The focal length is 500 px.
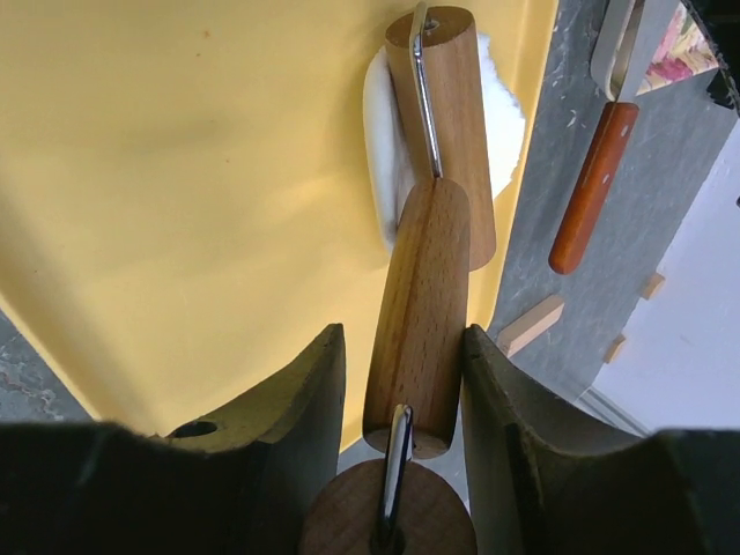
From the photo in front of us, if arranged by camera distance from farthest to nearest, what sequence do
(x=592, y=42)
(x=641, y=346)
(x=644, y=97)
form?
(x=641, y=346)
(x=644, y=97)
(x=592, y=42)

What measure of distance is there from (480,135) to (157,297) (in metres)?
0.126

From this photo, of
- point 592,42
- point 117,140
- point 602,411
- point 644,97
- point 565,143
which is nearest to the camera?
point 117,140

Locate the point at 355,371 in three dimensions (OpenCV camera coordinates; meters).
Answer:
(-0.008, 0.055, 0.290)

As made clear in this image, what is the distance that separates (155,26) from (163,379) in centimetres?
12.8

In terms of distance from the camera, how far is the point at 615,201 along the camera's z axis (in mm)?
418

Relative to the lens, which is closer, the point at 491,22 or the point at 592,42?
the point at 491,22

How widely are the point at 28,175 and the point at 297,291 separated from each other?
4.35 inches

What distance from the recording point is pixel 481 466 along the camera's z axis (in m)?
0.094

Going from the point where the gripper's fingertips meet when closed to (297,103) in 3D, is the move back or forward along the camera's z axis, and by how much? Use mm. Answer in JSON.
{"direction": "forward", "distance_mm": 19}

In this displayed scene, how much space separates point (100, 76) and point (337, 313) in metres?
0.147

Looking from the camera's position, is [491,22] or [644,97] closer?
[491,22]

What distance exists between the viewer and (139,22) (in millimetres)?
127

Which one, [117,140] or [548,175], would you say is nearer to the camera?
[117,140]

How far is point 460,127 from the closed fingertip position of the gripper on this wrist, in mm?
75

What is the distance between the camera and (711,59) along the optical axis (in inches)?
13.51

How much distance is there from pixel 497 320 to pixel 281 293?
8.99 inches

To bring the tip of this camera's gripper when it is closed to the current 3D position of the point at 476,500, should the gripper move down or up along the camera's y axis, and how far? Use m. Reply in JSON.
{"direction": "down", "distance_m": 0.027}

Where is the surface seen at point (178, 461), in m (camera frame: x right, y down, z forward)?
(-0.017, 0.016, 0.045)

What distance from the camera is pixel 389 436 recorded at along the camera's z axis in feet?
0.343

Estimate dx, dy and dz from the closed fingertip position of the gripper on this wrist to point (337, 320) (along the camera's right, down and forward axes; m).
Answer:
(-0.025, 0.004, 0.102)

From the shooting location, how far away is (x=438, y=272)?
0.470ft

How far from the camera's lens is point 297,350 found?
0.245 metres

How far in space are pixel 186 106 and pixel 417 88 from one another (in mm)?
70

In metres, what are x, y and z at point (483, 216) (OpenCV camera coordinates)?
(0.045, -0.024, 0.194)

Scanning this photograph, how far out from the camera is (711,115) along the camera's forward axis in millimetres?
457

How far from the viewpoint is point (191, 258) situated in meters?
0.177
